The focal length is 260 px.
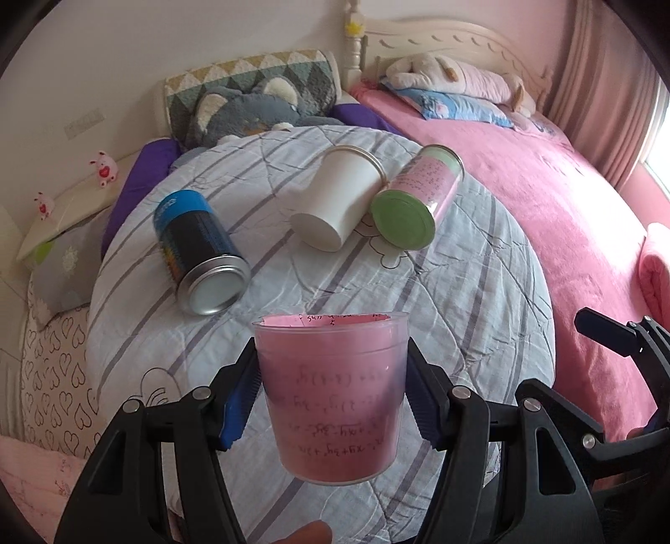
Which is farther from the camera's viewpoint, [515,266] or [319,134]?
[319,134]

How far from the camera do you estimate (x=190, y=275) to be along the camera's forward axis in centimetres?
16.3

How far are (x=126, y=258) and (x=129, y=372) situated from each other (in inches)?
5.67

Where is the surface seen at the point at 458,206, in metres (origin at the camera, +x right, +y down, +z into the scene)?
(0.167, -0.088, 0.295)

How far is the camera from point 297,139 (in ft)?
1.246

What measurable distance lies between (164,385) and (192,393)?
0.137m

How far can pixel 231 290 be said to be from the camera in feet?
0.641

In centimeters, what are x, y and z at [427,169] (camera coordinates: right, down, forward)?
(9.8, -10.6, 22.8)

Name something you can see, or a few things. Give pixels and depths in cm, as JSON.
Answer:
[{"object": "green-lidded jar", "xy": [414, 201], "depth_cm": 20.4}, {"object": "pink cup", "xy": [330, 397], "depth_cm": 7.9}, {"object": "blue-and-black can", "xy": [196, 247], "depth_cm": 17.3}, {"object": "white paper cup", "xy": [339, 196], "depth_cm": 22.0}, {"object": "striped quilt", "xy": [418, 301], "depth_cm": 21.9}]

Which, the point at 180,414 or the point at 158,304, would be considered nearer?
the point at 180,414

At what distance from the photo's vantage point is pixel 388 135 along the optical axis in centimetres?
39.4

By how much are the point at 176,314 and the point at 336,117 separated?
2.940ft

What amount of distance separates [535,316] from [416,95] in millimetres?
1021

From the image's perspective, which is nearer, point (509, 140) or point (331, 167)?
point (331, 167)

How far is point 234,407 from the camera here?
0.246 feet

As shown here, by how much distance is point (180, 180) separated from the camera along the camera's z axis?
0.320 meters

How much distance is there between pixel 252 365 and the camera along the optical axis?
3.74 inches

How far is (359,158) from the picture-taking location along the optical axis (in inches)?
9.19
